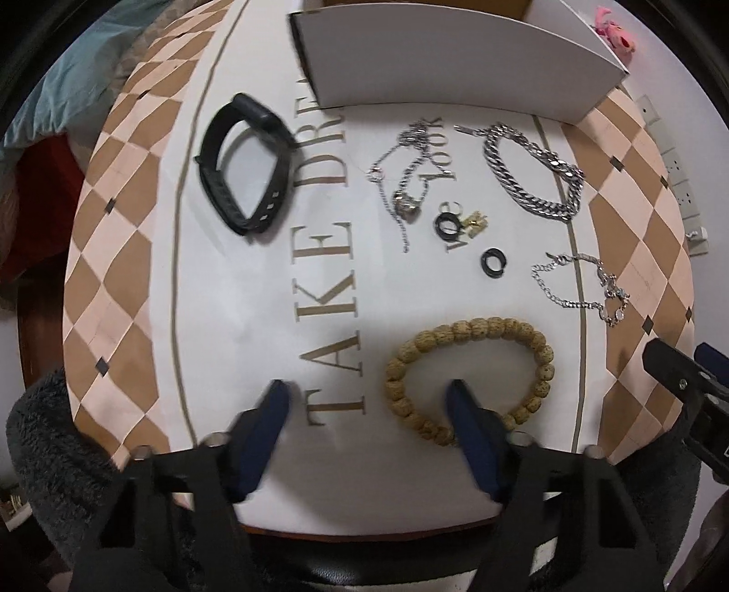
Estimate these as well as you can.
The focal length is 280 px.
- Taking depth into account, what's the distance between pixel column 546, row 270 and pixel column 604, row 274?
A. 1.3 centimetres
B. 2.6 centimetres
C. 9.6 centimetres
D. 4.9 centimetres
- D.
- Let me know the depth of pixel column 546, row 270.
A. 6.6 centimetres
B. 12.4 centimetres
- B.
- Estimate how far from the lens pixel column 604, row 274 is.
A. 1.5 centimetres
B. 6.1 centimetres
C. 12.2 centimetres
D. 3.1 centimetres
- C.
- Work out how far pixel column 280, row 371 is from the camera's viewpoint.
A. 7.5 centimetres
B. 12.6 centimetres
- B.
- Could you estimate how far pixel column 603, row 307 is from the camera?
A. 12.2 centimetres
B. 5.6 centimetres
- A.
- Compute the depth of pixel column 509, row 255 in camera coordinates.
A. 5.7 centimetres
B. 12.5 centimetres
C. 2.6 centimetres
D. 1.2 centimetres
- B.
